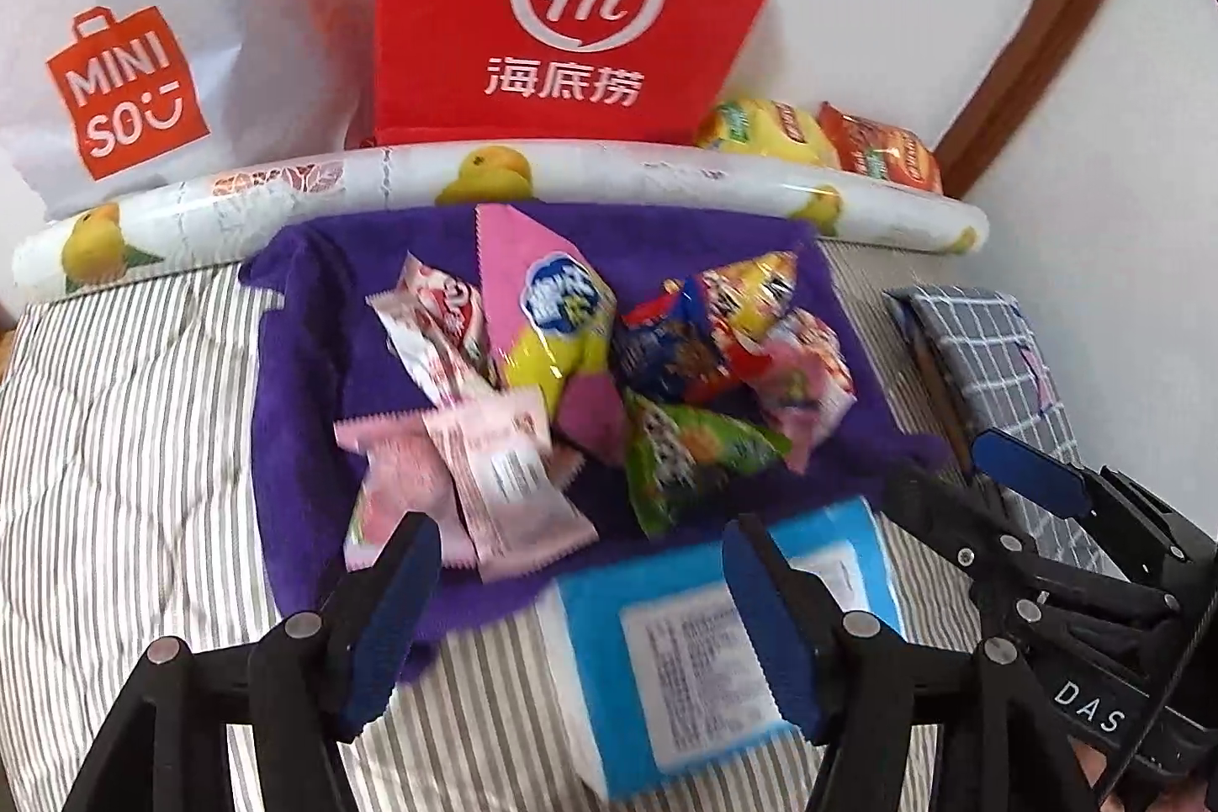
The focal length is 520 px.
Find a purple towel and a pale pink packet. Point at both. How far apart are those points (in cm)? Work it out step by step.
Purple towel: pixel (326, 363), depth ≈ 22.7 cm
Pale pink packet: pixel (495, 443), depth ≈ 21.1 cm
Offset across the image ≈ 9.3 cm
Depth offset = 22.7 − 21.1 = 1.6 cm
Total distance = √(offset across the image² + depth offset²) = √(9.3² + 1.6²) = 9.4 cm
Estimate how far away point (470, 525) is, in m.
0.210
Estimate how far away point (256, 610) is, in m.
0.185
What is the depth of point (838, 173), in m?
0.350
